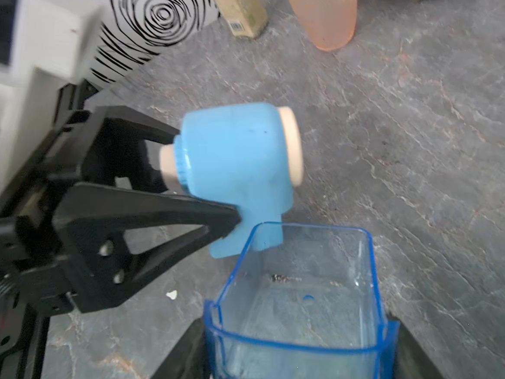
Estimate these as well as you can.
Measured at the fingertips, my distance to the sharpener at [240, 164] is 0.084 metres.
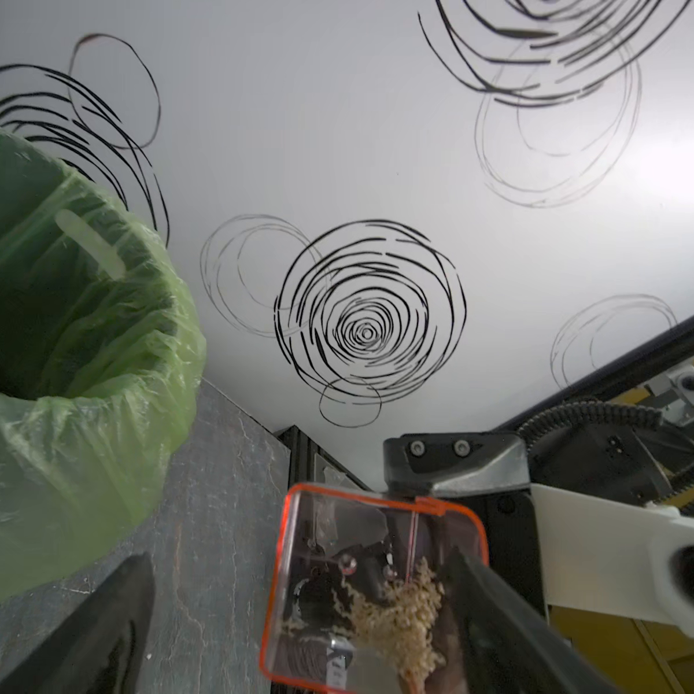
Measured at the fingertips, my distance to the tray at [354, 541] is 0.024 metres.
